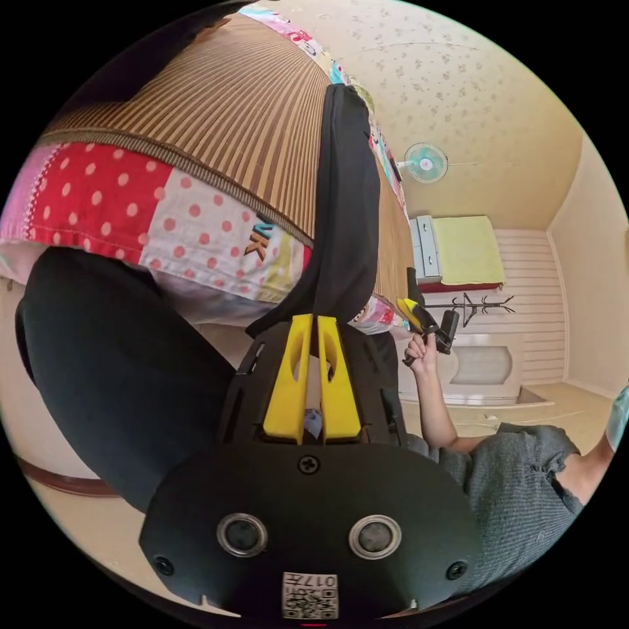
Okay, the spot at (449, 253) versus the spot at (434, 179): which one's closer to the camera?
the spot at (434, 179)
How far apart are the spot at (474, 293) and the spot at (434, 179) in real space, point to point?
approx. 1722mm
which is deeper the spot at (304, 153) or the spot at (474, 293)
the spot at (474, 293)
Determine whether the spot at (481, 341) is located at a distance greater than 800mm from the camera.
yes
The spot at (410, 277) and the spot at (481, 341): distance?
approx. 2087mm
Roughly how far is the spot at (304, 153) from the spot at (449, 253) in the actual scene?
approx. 2649mm
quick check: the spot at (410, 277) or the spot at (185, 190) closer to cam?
the spot at (185, 190)
